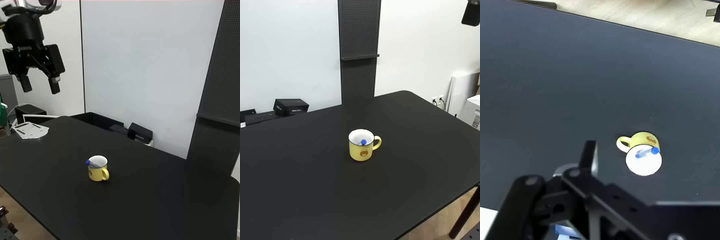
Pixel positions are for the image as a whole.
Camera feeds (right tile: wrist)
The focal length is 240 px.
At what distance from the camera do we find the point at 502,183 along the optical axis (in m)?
0.85

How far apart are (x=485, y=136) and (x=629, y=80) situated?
476mm

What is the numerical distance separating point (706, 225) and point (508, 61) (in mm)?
672

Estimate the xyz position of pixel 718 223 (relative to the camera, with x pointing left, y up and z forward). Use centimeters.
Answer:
(-4.2, -3.7, 8.3)

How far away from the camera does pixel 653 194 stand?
0.77 m

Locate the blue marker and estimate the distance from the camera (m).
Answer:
[644, 153], 0.610 m

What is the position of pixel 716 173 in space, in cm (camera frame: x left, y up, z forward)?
(-34.6, -15.8, 70.3)

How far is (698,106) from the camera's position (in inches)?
24.85

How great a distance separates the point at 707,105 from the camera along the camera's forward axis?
62.6 centimetres

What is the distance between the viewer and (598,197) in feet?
0.30

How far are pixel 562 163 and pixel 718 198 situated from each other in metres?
0.50

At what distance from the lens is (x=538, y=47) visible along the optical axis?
0.64 metres

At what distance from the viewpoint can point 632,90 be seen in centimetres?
64.3

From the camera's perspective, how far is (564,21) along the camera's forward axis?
1.961ft

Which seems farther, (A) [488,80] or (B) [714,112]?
(A) [488,80]

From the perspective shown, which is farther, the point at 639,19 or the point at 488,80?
the point at 639,19

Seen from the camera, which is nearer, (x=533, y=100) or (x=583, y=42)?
(x=583, y=42)

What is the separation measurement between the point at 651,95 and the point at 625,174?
267 millimetres
